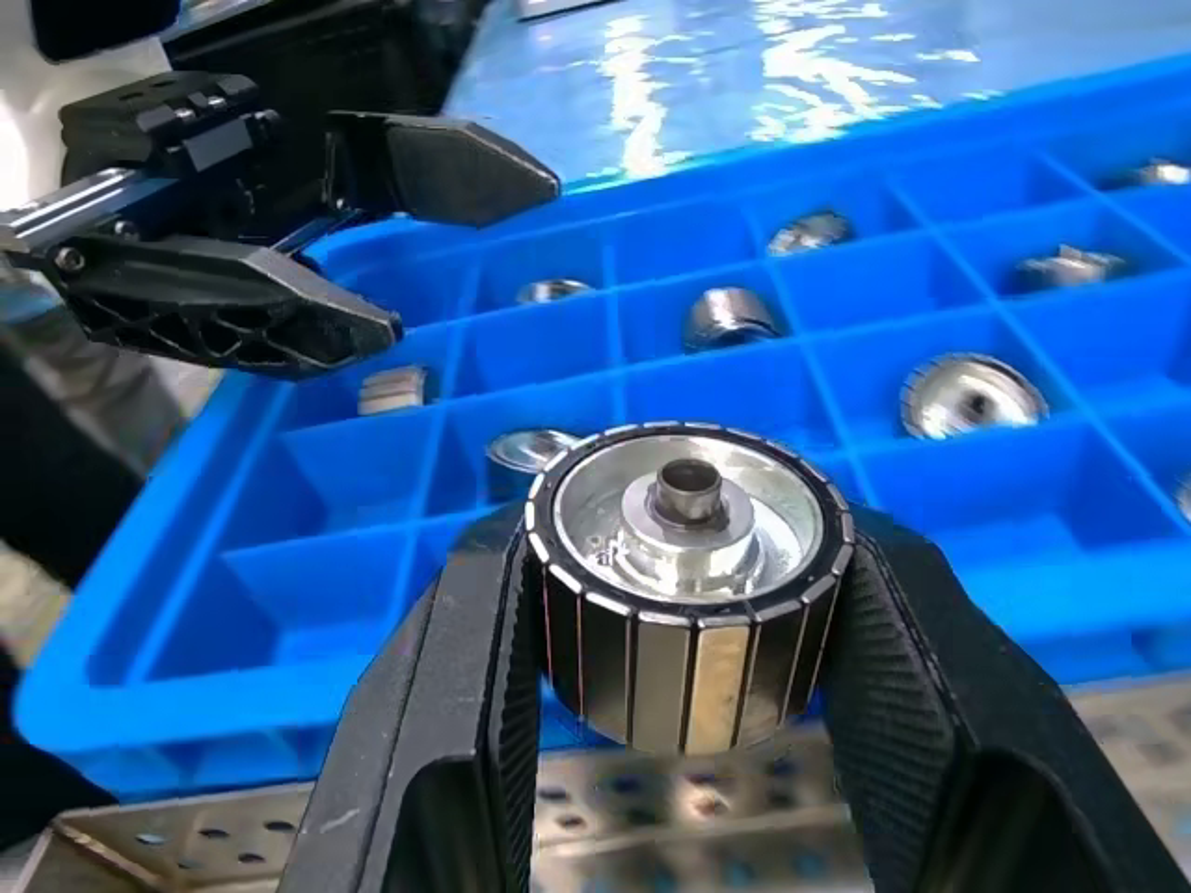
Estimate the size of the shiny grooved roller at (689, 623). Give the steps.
True span ≈ 4.0 cm
Endpoints: (689, 425), (689, 752)
Span in the image = 752 - 425 = 327 px
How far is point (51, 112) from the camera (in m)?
0.163
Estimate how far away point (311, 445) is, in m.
0.227
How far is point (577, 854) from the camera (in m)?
0.158
